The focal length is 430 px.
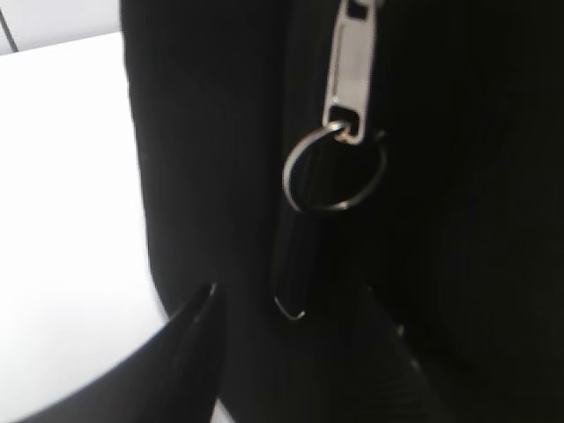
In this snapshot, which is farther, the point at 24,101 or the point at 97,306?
the point at 24,101

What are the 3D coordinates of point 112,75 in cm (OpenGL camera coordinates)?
(-14.4, 10.4, -36.4)

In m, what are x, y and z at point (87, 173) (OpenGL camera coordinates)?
(-0.125, 0.017, -0.276)

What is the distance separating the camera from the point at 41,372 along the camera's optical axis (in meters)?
0.191

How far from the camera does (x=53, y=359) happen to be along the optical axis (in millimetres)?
195

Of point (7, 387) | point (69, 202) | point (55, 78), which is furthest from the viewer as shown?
point (55, 78)

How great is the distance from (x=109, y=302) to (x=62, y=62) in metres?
0.256

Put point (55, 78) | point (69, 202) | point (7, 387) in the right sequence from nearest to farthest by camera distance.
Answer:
point (7, 387) → point (69, 202) → point (55, 78)

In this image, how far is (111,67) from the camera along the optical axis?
37.4 centimetres

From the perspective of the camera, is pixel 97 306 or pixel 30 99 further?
pixel 30 99

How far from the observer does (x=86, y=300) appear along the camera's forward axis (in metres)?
0.215

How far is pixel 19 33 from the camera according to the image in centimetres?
40.2

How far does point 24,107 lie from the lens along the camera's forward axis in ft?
1.068

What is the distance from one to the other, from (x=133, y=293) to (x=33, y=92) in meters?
0.216

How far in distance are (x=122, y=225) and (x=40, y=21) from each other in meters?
0.276

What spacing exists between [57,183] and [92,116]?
73 mm

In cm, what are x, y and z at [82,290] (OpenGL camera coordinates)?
(-10.2, -4.6, -21.9)

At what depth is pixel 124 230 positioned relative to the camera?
0.806 feet

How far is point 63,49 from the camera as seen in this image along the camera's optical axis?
0.391 metres

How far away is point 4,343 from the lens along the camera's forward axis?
19.7 cm

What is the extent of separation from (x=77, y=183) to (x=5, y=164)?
0.053 meters

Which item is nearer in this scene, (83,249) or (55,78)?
(83,249)
